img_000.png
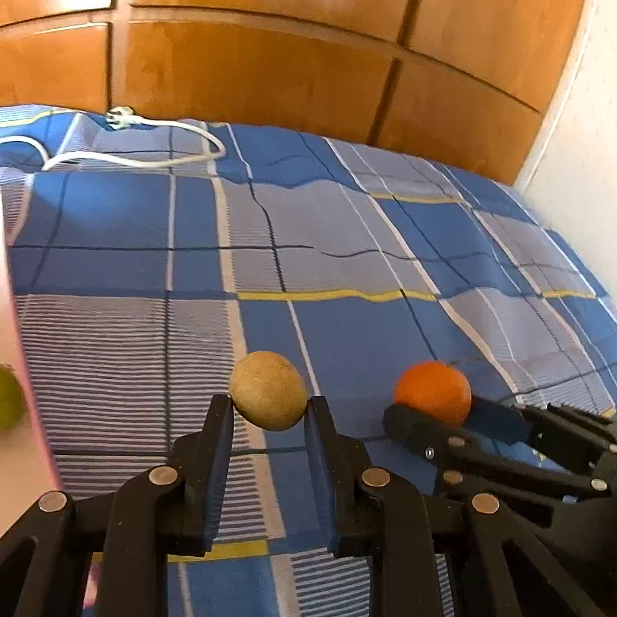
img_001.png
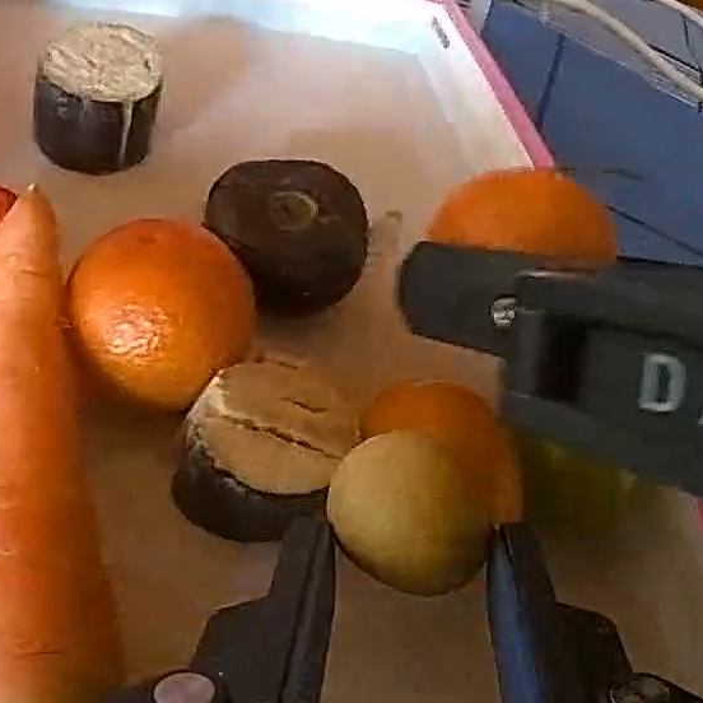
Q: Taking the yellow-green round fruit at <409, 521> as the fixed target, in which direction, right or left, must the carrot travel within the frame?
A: right
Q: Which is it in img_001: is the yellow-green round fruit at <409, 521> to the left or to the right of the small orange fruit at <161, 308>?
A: right
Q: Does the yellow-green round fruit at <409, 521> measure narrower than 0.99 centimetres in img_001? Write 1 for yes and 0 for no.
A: 0
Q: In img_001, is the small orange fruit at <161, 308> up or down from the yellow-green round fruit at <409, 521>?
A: up
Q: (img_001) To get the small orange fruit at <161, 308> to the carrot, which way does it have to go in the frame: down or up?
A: down
